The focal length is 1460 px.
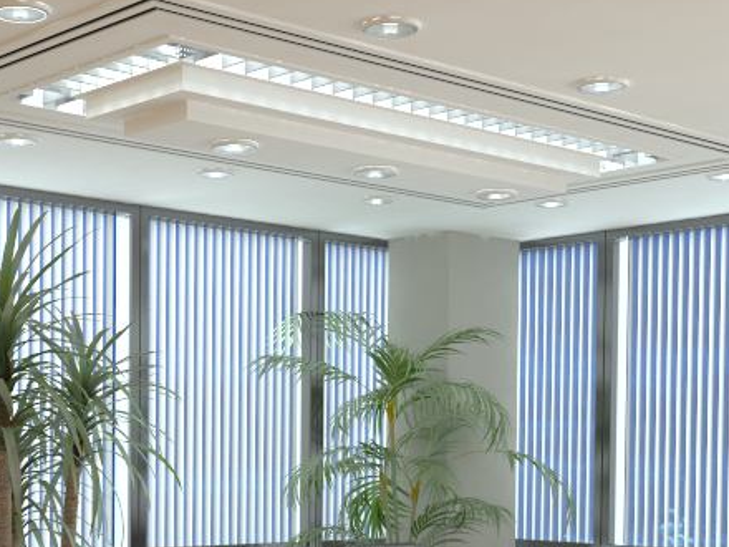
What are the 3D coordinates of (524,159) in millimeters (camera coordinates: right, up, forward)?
(818, 571, 7921)

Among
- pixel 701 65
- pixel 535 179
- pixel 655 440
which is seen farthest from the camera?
pixel 655 440

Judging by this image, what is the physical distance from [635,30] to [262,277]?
16.3ft

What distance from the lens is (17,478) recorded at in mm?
3411

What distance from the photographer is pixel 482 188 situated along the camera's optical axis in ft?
26.8

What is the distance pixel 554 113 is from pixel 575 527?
183 inches

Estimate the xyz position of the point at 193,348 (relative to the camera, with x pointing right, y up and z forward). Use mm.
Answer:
(-1174, -510, 10028)

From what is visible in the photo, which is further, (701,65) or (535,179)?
(535,179)

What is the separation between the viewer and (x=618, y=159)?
8.57 meters

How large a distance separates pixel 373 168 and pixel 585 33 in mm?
1788

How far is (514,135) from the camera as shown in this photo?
7.79 metres

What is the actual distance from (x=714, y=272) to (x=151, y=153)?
14.0 ft

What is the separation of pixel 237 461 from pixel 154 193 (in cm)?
213

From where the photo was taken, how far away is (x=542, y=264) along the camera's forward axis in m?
11.5

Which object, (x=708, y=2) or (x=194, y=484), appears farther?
(x=194, y=484)

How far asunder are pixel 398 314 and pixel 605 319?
150 cm

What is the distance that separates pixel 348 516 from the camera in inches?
396

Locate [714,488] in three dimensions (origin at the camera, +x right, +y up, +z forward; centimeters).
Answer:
(240, -148, 1025)

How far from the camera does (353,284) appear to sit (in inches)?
443

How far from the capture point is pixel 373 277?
11.4m

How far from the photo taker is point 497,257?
11207 mm

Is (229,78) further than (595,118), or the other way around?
(595,118)

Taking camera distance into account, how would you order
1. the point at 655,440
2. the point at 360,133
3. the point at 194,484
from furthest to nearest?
the point at 655,440 → the point at 194,484 → the point at 360,133
